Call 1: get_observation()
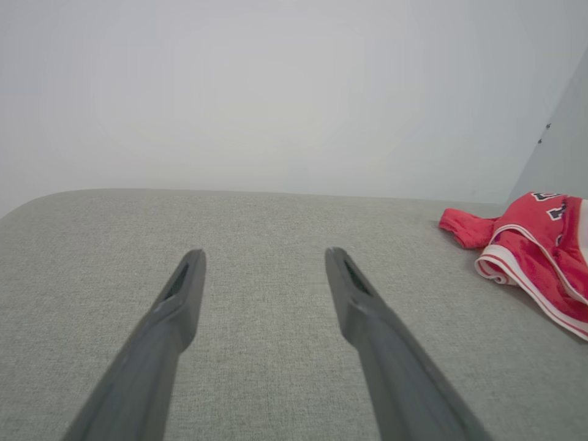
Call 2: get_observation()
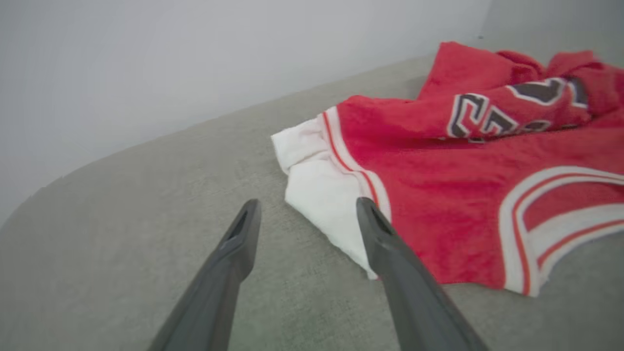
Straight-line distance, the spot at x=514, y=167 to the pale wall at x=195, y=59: 46.8 centimeters.
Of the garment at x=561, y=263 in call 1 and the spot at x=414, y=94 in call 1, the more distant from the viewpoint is the spot at x=414, y=94 in call 1.
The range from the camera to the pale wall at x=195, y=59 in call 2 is 41.5 centimeters.
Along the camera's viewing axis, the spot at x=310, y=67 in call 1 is 54.7 centimeters out.
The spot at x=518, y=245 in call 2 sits 15.9 centimeters from the camera.
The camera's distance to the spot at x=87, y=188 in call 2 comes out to 28.0 centimeters.
